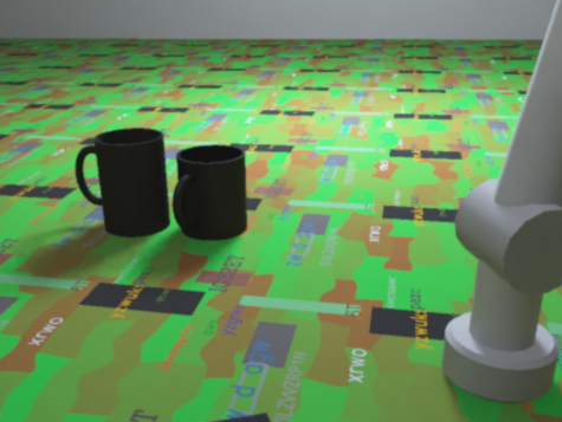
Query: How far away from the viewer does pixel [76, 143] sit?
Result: It's about 113.4 centimetres away.
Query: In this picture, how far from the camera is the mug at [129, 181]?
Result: Around 71.8 centimetres.
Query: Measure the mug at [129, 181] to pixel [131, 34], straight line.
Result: Best guess: 210.0 centimetres.
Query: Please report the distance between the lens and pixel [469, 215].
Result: I'd estimate 46.0 centimetres.
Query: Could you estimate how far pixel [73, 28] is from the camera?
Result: I'd estimate 268.9 centimetres.
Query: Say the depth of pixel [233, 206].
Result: Its depth is about 72.8 centimetres.
